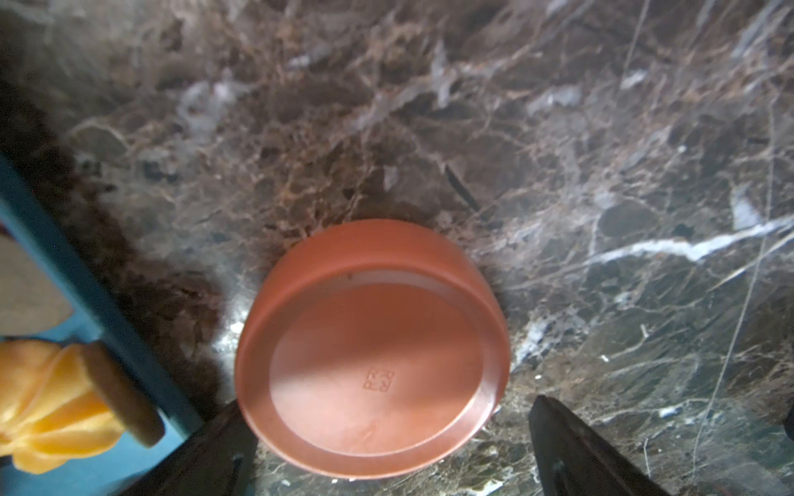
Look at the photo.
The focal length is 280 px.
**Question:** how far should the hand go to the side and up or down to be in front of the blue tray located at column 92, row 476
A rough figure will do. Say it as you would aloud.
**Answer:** left: eleven centimetres / down: two centimetres

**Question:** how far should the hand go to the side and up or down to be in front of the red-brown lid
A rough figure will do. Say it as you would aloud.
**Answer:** left: one centimetre / up: three centimetres

